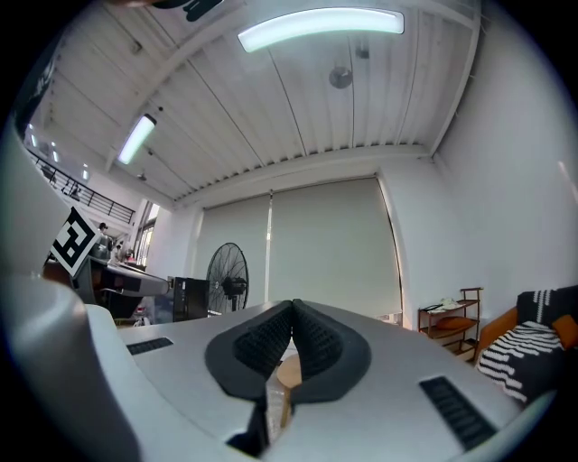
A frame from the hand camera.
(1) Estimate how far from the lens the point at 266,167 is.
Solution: approx. 2.37 metres
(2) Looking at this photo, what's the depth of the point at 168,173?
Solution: approx. 2.25 metres
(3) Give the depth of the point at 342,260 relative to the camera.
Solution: approx. 1.79 metres
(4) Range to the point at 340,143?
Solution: approx. 1.89 metres
